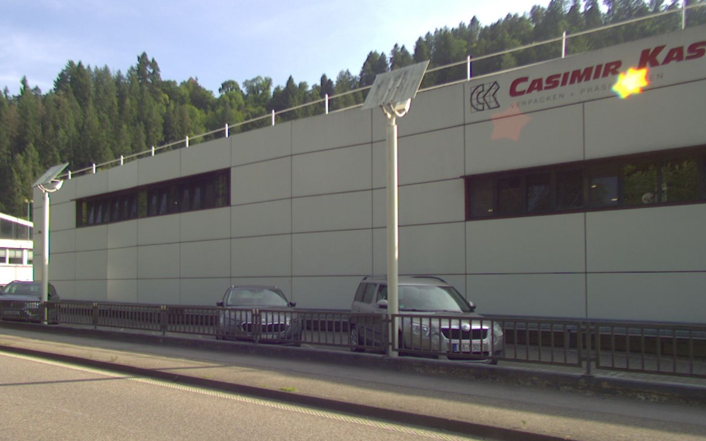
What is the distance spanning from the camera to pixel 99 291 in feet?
85.4

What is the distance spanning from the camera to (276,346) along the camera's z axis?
924cm

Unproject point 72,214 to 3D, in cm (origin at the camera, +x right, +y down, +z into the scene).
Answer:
(-1478, -37, 2794)

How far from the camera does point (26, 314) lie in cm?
1408

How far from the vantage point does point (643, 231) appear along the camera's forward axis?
551 inches

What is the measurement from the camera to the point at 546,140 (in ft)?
50.3

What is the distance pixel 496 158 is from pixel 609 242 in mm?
3521

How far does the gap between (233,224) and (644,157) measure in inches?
513

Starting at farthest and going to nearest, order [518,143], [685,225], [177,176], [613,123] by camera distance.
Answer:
[177,176] > [518,143] > [613,123] > [685,225]

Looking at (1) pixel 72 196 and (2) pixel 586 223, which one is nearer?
(2) pixel 586 223

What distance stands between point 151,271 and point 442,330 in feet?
57.4

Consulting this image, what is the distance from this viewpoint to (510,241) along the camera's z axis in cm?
1556

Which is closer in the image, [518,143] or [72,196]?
[518,143]

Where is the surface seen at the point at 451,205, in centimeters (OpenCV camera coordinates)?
(273, -38, 1654)

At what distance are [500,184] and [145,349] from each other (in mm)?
10379

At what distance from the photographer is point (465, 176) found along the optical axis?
16.3 metres

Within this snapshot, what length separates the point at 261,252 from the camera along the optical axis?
19891 millimetres

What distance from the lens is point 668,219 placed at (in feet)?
45.1

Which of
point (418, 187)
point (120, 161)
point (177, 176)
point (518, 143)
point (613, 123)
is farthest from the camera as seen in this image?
point (120, 161)

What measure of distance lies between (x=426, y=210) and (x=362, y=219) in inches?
84.9

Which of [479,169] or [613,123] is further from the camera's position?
[479,169]

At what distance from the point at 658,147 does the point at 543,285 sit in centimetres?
392

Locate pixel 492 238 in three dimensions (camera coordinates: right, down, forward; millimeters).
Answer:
(3694, 505, 15843)
